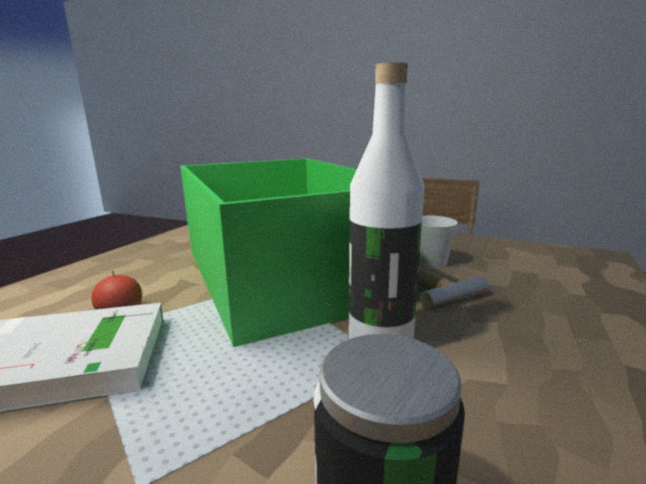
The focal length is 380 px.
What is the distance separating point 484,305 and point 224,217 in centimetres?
37.7

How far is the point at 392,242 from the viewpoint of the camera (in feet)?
1.25

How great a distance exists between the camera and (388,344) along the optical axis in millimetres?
246

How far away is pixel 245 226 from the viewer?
16.29 inches

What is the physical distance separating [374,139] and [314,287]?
193mm

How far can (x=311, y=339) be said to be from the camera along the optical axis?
463 mm

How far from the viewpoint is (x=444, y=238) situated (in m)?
0.65

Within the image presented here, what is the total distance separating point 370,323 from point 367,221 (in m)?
0.11

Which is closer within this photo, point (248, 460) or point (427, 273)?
point (248, 460)

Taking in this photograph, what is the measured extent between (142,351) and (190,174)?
0.31 meters

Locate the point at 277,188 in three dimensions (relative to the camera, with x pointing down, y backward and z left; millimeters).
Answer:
(-113, -810, 96)

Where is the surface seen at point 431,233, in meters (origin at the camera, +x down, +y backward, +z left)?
(-0.014, -0.650, -0.184)

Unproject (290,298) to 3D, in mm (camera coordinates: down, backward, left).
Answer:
(68, -463, 39)

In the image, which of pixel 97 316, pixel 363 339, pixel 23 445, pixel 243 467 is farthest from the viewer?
pixel 97 316

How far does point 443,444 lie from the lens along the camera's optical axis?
194mm

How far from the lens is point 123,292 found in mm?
498

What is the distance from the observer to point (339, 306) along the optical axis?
497 mm

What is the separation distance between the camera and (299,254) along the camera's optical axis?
0.45 metres

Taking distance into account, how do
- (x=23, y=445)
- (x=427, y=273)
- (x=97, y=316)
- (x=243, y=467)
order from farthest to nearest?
(x=427, y=273), (x=97, y=316), (x=23, y=445), (x=243, y=467)

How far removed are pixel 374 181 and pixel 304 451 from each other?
0.24 metres

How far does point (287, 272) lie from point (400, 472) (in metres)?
0.28

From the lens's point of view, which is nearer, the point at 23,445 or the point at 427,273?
the point at 23,445
